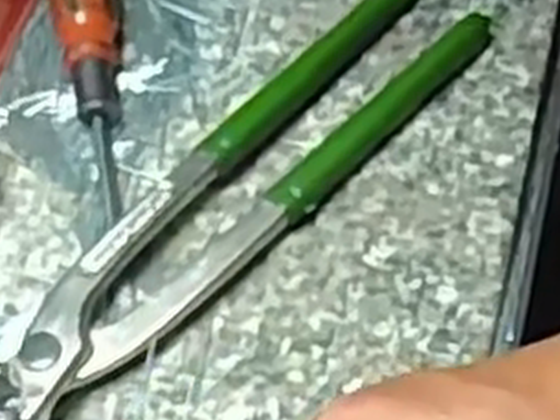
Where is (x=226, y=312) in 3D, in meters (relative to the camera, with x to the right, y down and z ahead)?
(-0.015, 0.030, 0.393)

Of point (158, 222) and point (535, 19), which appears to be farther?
point (535, 19)

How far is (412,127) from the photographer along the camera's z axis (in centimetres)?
42.2

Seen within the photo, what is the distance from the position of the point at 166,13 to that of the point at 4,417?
16.6cm

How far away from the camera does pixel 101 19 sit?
44.8 centimetres

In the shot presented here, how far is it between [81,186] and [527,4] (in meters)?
0.16

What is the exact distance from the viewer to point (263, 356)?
15.05 inches

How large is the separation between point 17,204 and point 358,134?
111 mm

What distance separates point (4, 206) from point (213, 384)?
0.327 feet

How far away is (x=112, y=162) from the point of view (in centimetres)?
43.0

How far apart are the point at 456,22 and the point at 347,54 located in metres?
0.04

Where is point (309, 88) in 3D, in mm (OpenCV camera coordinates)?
(10, -40, 436)

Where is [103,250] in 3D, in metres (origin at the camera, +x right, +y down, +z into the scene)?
(-0.051, 0.012, 0.394)

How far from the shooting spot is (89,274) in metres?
0.39

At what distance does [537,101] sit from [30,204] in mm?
166

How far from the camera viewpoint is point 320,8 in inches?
18.17

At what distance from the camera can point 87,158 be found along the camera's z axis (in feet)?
1.42

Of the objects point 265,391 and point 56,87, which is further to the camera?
point 56,87

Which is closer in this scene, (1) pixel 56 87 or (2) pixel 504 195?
(2) pixel 504 195

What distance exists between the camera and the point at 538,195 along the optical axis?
415 mm

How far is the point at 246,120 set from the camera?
1.369 ft
